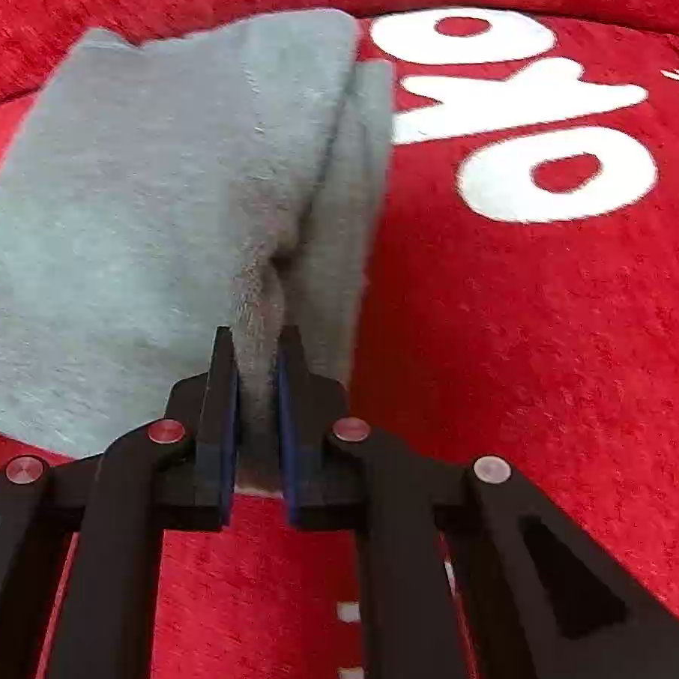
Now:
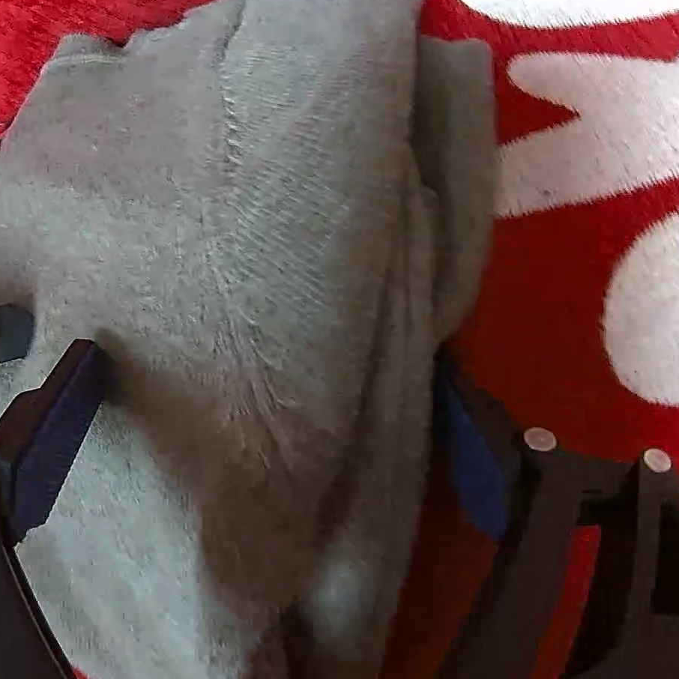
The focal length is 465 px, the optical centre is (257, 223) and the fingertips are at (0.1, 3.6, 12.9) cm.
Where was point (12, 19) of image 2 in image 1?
[61, 5]
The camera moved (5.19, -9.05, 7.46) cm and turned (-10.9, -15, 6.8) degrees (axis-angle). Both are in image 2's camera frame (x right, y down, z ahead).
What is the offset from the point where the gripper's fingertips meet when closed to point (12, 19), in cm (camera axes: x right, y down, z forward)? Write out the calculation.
Match in image 1: (61, 5)
Lens distortion: large, but it mostly cancels out here
Corrected for the turn = (61, 5) rotated by (10.9, 15, -6.8) degrees = (150, -71)
Parallax in x = 150 - 12 = 138 px
Pixels from centre = 150 - 257 = -107 px
Depth = (focal length × move right - pixels from centre × move ahead) / parallax = (465 × 5.19 - (-107) × 7.46) / 138 = (2413.35 - (-798.22)) / 138 = 3211.57 / 138 = 23.3 cm
Right of the camera ≈ -14.8 cm
Down from the camera ≈ -12.4 cm
From the fingertips = (right, down, depth) - fingertips = (-14.8, -12.4, 23.3) - (0.1, 3.6, 12.9) = (-14.9, -16.0, 10.4) cm
Between the fingers? no
